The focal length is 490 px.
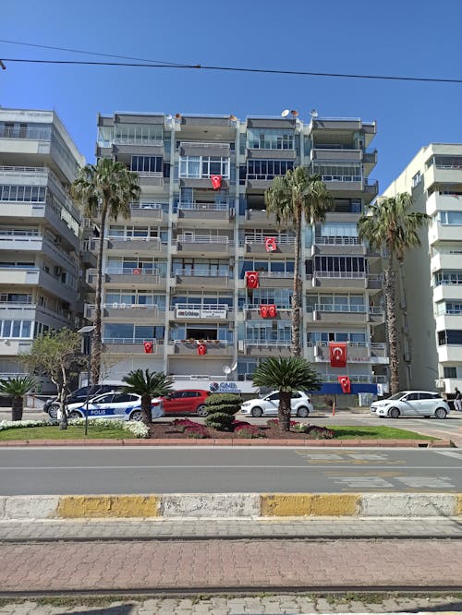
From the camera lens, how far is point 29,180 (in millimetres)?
41938

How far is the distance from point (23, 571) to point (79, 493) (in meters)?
3.71

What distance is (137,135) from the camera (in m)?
45.5

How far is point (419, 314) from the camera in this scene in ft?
154

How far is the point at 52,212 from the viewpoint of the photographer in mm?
43344

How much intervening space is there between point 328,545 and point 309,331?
3829 centimetres

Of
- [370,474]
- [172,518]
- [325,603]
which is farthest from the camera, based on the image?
[370,474]

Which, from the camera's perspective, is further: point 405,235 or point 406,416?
point 405,235

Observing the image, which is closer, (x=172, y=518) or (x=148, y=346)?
(x=172, y=518)

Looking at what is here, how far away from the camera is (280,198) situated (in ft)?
121

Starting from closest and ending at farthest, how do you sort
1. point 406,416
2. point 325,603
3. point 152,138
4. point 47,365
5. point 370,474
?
point 325,603 < point 370,474 < point 47,365 < point 406,416 < point 152,138

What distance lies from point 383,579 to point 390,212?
1447 inches

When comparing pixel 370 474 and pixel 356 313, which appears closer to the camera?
pixel 370 474

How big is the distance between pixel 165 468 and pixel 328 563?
7028mm

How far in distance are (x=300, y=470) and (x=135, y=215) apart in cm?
3581

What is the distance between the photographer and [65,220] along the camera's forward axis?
48.0 m

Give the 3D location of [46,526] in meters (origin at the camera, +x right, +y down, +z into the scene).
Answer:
(-2.45, 2.92, 6.53)

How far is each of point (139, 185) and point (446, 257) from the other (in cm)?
2755

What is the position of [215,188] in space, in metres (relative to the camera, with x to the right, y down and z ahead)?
(-1.37, -10.68, 44.16)

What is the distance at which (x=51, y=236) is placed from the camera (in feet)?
148

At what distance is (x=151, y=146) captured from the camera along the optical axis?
4416cm

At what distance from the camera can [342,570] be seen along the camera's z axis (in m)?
4.96

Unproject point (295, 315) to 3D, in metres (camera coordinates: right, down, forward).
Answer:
(4.60, 0.56, 35.16)
